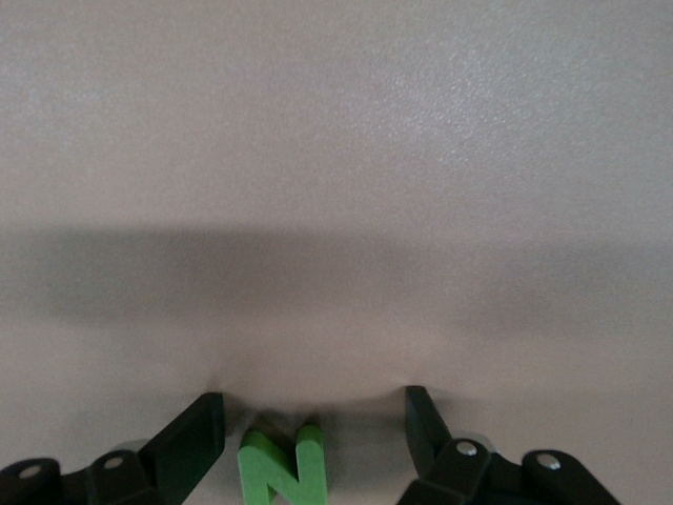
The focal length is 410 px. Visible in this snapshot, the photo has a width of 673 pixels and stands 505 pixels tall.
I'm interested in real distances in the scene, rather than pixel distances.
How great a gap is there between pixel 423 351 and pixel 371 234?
46 mm

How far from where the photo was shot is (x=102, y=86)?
0.12 metres

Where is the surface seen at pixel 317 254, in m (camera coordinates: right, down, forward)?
(-0.007, 0.000, 0.135)

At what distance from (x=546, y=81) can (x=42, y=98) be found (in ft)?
0.52

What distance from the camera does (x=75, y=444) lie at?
0.14 meters

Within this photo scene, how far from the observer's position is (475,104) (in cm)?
13.0

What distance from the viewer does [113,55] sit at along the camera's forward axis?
12.3 cm

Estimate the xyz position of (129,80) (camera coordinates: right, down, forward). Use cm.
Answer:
(-6.4, -5.3, 12.4)

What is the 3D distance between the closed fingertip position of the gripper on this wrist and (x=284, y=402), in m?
0.02

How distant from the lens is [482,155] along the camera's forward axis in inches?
5.21

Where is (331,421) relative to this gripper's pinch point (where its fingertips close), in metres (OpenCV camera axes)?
(0.008, 0.000, -0.018)

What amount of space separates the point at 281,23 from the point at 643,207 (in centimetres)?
13.3

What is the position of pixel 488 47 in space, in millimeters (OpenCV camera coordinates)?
(47, -65, 127)

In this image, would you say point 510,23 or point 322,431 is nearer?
point 510,23

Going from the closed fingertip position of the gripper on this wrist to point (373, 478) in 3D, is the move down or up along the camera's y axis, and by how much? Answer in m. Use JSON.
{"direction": "down", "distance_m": 0.023}

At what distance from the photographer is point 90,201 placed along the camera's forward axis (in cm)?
13.0

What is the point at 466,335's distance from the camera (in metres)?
0.14

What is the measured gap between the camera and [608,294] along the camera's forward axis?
14.1 cm

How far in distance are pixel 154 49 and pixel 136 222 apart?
5.4 centimetres

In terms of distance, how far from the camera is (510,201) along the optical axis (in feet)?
0.44

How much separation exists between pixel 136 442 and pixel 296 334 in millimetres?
69

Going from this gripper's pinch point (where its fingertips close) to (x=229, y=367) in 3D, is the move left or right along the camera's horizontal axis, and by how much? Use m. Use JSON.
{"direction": "left", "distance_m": 0.027}

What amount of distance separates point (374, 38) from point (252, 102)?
0.04m
